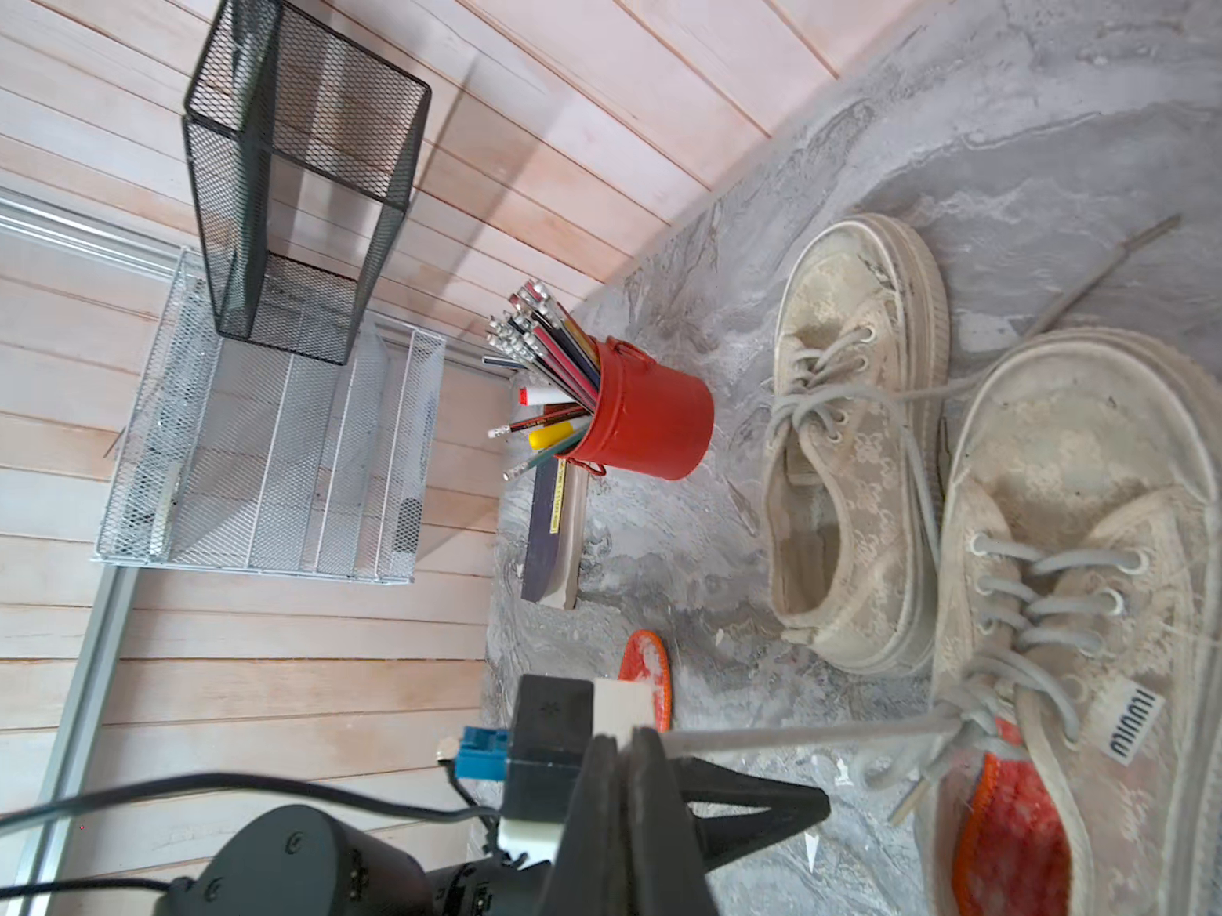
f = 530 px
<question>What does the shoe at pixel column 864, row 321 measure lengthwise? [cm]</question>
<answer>23.7 cm</answer>
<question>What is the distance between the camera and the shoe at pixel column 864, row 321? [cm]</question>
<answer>29.1 cm</answer>
